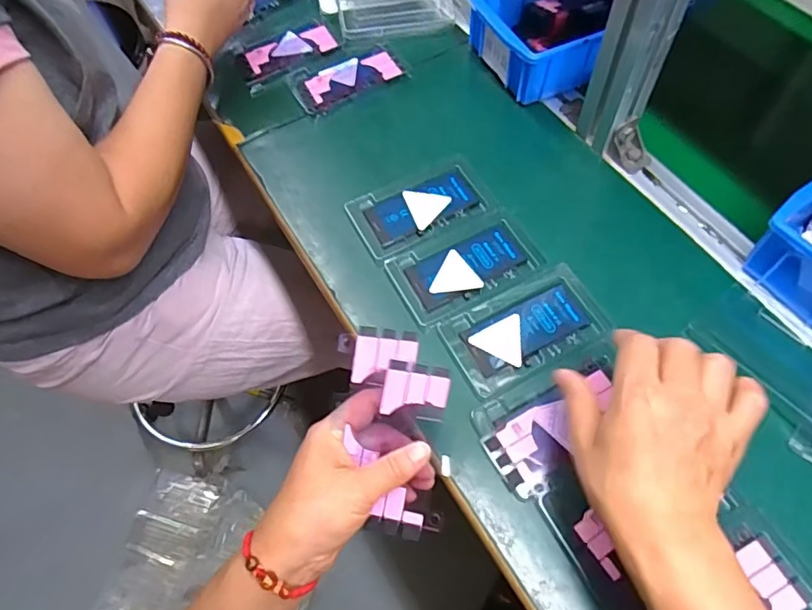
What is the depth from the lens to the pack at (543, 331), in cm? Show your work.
Edge pixels: (459, 367), (587, 292)
True size parallel to the image plane ≈ 12.1 cm
Size in pixels = √((587 - 459)² + (367 - 292)²) = 148 px
Focal length ≈ 540 px
Distance from the camera = focal length × true size / size in pixels = 540 × 12.1 / 148 = 44.1 cm
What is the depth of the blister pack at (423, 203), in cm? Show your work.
Edge pixels: (358, 233), (471, 179)
True size parallel to the image plane ≈ 11.6 cm
Size in pixels = √((471 - 358)² + (233 - 179)²) = 125 px
Distance from the camera = focal length × true size / size in pixels = 540 × 11.6 / 125 = 50.1 cm
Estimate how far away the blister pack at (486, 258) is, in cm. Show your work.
Edge pixels: (400, 297), (526, 236)
True size parallel to the image plane ≈ 12.1 cm
Size in pixels = √((526 - 400)² + (297 - 236)²) = 140 px
Distance from the camera = focal length × true size / size in pixels = 540 × 12.1 / 140 = 46.7 cm
